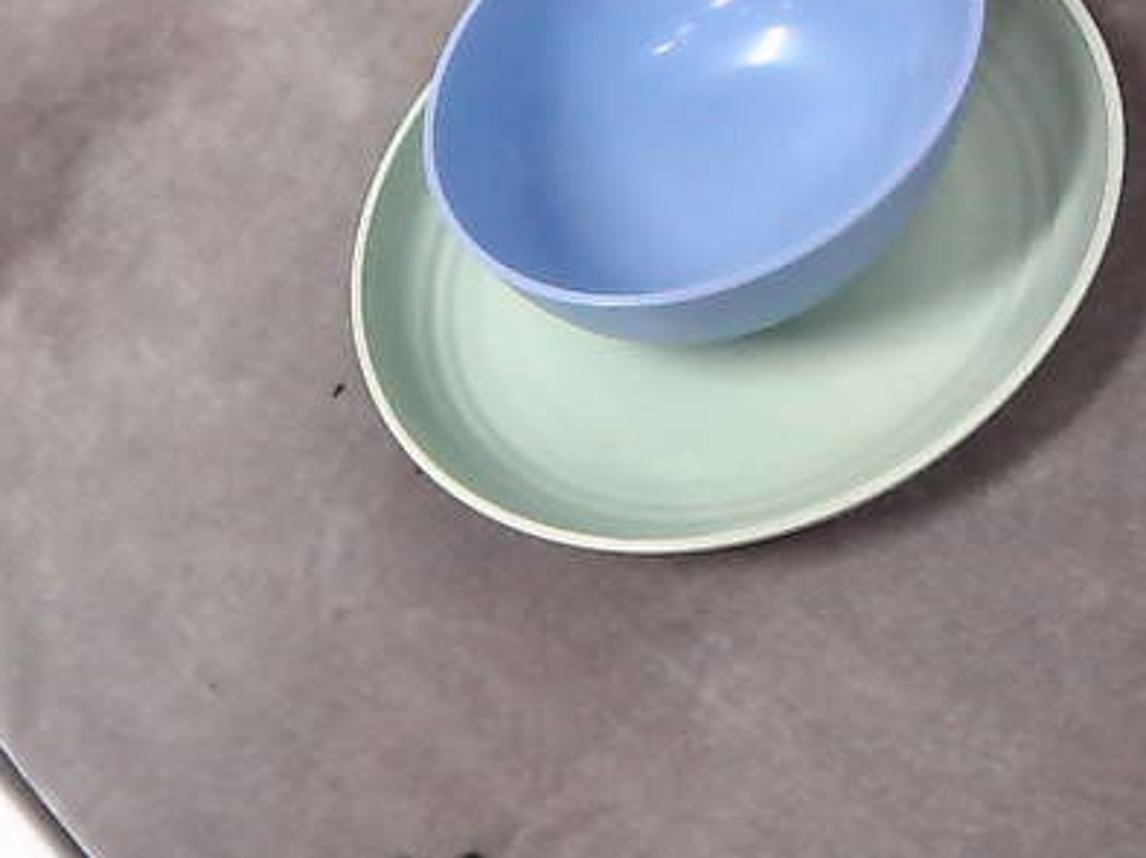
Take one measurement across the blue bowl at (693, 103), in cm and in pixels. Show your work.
Actual size ≈ 13.3 cm
Edges: (429, 117), (958, 117)
Apparent size = 958 − 429 = 529 px
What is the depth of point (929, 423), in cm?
30.9
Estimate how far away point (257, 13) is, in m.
0.48
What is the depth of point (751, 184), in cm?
36.0
